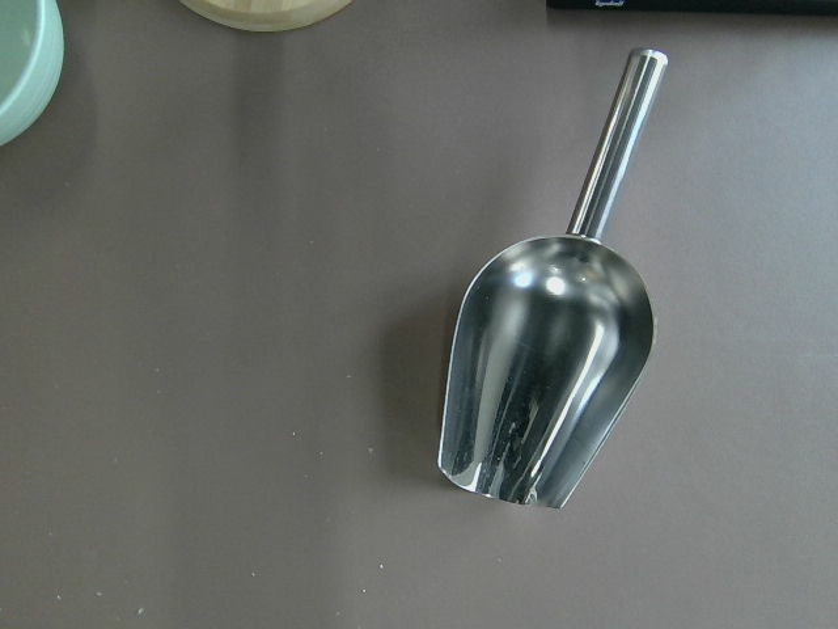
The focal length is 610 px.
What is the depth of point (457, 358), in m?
0.309
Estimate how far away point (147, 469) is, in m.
0.336
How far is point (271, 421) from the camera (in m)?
0.338
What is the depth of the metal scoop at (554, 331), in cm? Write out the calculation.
Real size: about 23.8 cm
Edge pixels: (499, 498), (648, 50)
Size in the image = sqrt((648 - 499)^2 + (498 - 50)^2) = 472 px
Distance from the camera = focal length * real size / size in the image = 610 * 23.8 / 472 = 30.8 cm
